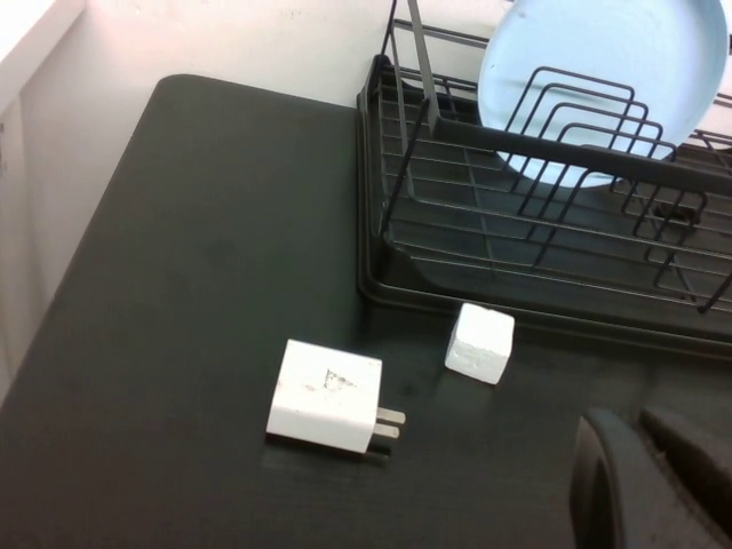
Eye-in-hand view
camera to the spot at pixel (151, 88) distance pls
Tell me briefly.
Around 747 mm.
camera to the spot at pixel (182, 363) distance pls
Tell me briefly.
Around 407 mm.
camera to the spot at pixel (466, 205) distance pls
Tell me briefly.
Around 590 mm.
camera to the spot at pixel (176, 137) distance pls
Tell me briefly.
Around 603 mm.
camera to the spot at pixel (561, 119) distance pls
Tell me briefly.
Around 649 mm.
